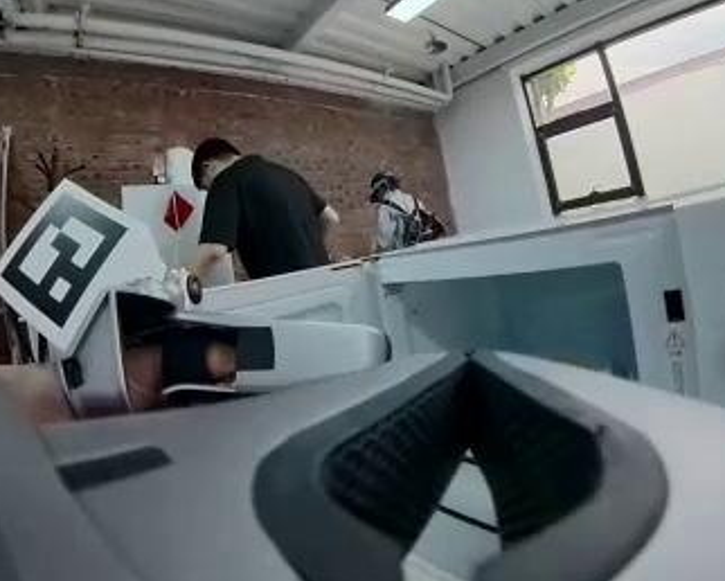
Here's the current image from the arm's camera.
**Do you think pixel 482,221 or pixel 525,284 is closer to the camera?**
Pixel 525,284

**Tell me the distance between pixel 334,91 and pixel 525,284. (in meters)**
Approximately 2.86 metres

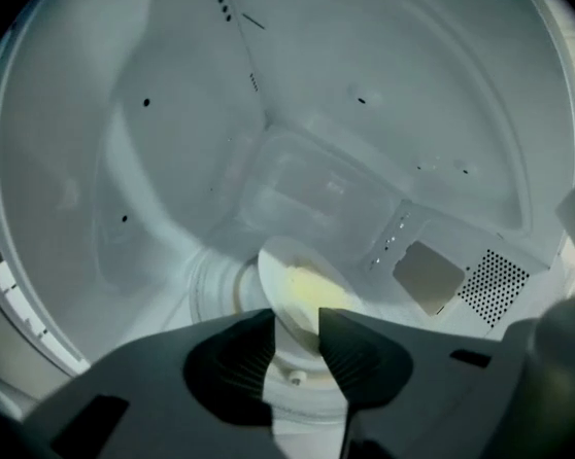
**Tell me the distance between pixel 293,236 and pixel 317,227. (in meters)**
Approximately 0.05 metres

